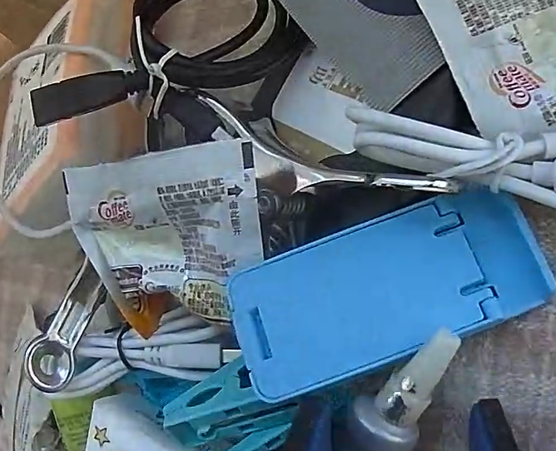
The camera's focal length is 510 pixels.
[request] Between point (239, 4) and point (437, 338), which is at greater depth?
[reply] Point (239, 4).
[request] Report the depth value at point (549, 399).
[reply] About 0.105 meters.
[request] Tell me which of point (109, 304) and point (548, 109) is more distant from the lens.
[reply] Point (109, 304).
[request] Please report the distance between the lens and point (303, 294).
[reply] About 0.125 meters.
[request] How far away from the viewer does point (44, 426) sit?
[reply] About 0.215 meters.
